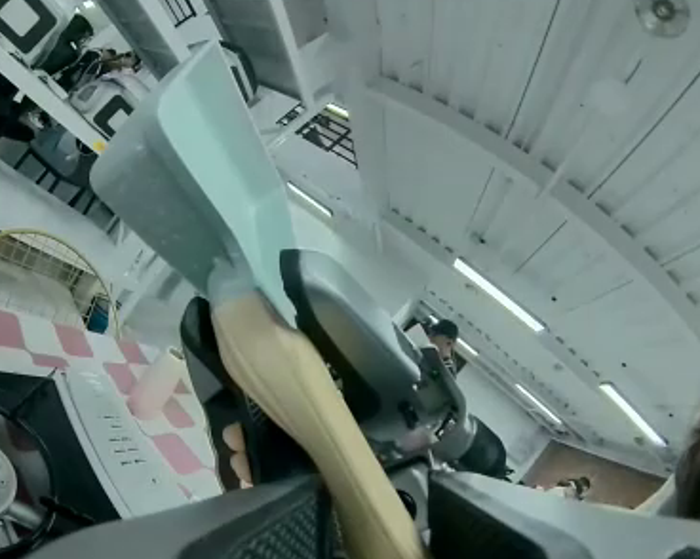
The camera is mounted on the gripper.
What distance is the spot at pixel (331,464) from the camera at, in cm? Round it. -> The spot at pixel (331,464) sits 10 centimeters from the camera.
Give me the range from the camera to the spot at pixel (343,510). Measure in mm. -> In camera coordinates, the spot at pixel (343,510) has a depth of 89 millimeters.
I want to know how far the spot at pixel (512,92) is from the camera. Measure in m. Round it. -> The estimated depth of the spot at pixel (512,92) from the camera is 1.57 meters.
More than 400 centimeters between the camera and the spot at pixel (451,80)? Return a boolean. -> False
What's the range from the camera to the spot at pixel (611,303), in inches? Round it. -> The estimated depth of the spot at pixel (611,303) from the camera is 79 inches.
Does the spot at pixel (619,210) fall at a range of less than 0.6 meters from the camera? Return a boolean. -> False
